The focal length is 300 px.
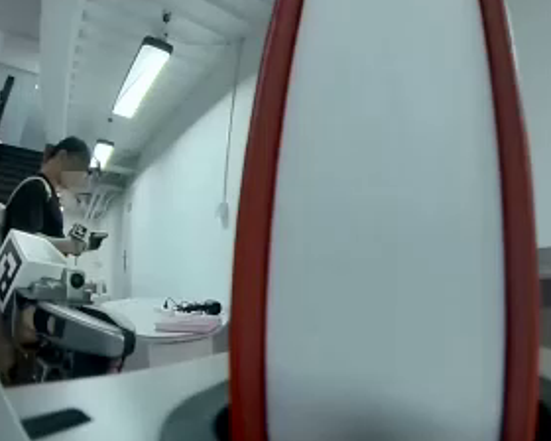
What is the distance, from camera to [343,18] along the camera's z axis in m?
0.063

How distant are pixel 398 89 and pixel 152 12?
2448 mm

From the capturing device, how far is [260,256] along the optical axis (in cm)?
6.3

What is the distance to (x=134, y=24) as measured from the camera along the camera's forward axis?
1.962 m

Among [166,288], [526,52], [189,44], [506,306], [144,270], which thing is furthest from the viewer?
[144,270]

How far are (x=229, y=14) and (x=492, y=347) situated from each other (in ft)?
7.764

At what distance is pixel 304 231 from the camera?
0.200ft

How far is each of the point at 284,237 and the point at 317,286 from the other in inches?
0.47

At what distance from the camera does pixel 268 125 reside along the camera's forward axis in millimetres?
66

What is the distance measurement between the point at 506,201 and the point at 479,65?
34mm

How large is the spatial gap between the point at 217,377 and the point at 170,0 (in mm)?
2338

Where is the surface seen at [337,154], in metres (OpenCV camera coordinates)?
(0.013, -0.014, 0.061)

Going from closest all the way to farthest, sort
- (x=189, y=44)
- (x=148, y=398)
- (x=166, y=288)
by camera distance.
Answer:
(x=148, y=398)
(x=189, y=44)
(x=166, y=288)

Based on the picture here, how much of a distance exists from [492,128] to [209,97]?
2673 mm

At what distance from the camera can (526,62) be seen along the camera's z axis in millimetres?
541

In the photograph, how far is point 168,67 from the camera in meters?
2.537

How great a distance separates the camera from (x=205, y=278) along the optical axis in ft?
6.801

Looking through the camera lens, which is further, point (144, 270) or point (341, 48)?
point (144, 270)

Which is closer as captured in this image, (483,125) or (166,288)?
(483,125)

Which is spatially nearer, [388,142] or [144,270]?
[388,142]

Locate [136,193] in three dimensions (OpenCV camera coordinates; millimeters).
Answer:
(-1936, -330, 4260)

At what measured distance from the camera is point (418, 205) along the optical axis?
0.054 metres

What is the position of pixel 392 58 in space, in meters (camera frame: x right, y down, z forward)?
(0.025, -0.038, 0.058)
